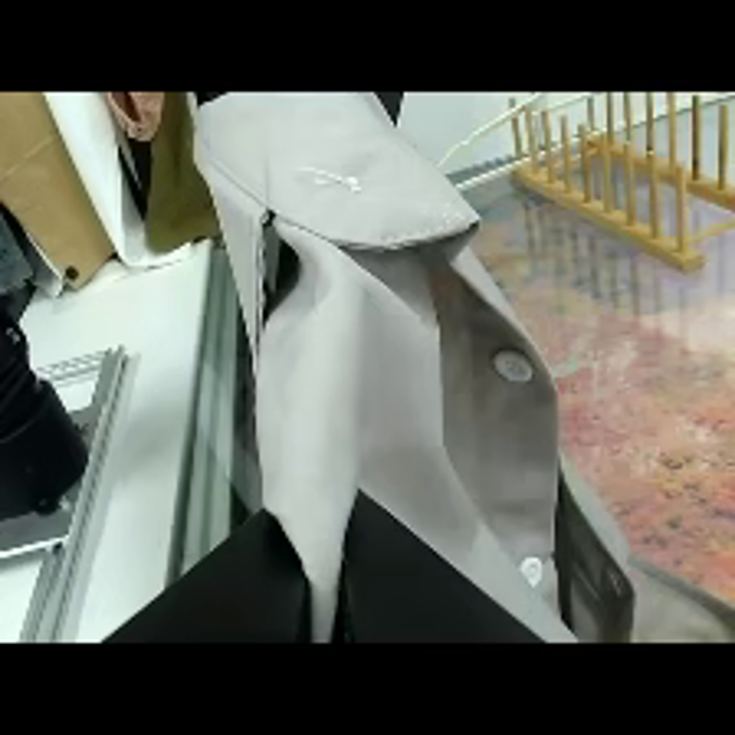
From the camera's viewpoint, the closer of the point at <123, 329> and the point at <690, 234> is the point at <690, 234>.
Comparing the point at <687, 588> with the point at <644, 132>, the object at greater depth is the point at <644, 132>.
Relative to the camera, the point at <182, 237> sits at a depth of 111 cm.
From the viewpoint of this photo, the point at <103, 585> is 57 cm away.
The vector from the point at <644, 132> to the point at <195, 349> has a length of 64 cm.
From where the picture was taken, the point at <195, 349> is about 84 cm away.
